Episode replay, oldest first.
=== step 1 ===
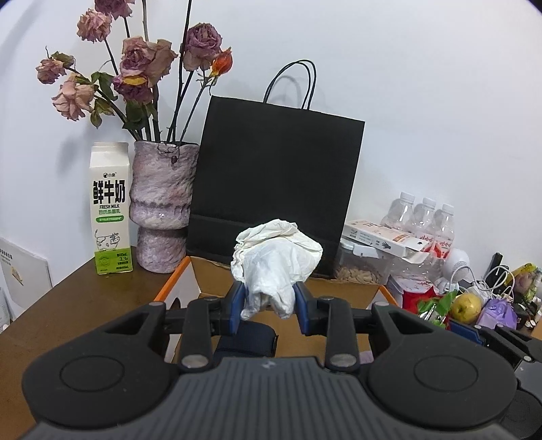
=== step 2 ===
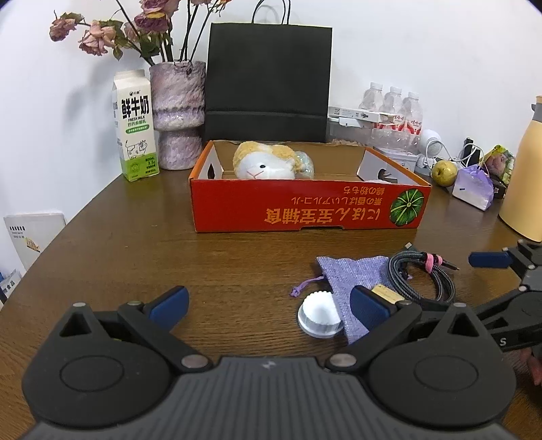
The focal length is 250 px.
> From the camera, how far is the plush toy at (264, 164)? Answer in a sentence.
The depth is 29.3 cm.
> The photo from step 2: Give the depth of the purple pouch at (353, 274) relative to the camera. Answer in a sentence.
The camera is 23.8 cm from the purple pouch at (353, 274).
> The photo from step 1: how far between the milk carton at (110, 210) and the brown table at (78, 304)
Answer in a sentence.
My estimate is 16.6 cm.
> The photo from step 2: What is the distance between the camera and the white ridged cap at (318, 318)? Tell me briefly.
About 17.9 cm.
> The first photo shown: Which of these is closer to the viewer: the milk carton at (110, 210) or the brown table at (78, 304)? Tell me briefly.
The brown table, I think.
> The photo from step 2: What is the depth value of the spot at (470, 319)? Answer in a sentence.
The camera is 6.8 cm from the spot at (470, 319).
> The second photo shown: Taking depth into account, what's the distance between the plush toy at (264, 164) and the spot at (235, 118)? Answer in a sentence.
They're about 24.5 cm apart.
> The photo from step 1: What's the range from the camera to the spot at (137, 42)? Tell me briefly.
Estimated at 23.2 cm.
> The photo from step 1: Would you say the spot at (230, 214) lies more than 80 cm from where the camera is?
no
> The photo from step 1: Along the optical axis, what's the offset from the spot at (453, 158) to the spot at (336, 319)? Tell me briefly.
Roughly -37.8 cm.
